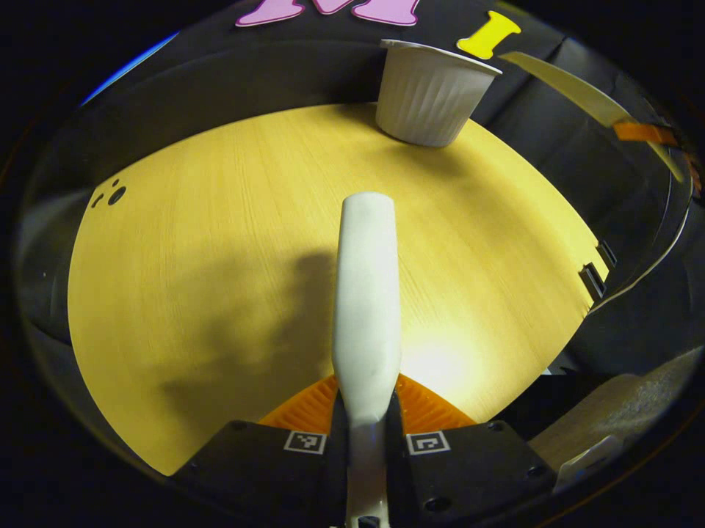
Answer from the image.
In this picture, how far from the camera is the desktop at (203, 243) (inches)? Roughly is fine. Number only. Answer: 10
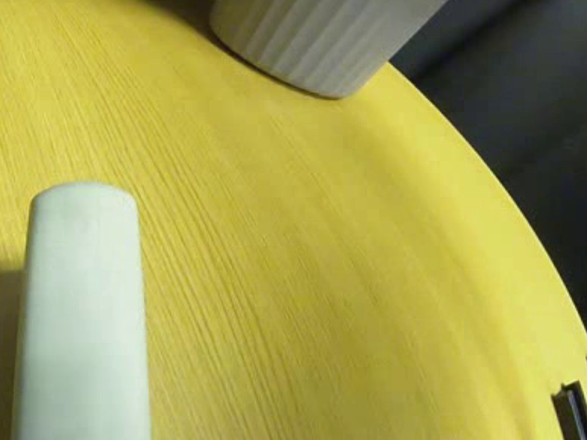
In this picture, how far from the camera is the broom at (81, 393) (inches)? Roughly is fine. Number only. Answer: 4
